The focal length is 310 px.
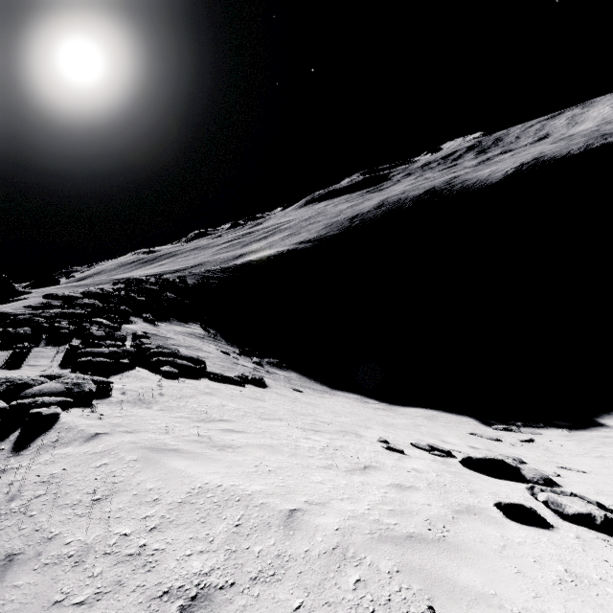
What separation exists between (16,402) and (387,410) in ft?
61.2

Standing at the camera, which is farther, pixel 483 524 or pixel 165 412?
pixel 165 412

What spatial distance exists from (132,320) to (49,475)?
18.7 metres

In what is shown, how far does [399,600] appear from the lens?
2.93 m

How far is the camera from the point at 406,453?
9445 mm

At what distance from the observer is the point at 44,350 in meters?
12.8

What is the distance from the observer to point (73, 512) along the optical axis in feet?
12.8

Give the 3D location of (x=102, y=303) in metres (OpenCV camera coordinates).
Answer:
(-15.91, -0.26, 23.84)

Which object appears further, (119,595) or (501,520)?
(501,520)

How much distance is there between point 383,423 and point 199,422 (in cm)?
1072

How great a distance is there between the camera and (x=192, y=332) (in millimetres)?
23609

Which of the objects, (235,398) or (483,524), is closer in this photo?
(483,524)

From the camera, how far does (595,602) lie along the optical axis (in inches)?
120

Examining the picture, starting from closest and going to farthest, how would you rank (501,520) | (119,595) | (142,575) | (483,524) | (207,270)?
(119,595) → (142,575) → (483,524) → (501,520) → (207,270)

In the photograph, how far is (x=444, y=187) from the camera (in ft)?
251

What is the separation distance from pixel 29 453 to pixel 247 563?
15.1ft

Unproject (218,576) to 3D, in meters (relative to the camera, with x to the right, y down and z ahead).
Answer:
(-0.90, 2.75, 3.13)

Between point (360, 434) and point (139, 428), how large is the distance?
25.0ft

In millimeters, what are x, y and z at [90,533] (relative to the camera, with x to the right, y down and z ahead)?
(-2542, 2677, 3607)

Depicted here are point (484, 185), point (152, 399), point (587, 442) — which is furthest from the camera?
point (484, 185)

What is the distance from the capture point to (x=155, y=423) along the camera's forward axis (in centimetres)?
717

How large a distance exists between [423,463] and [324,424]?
13.1 feet

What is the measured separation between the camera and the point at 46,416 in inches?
244
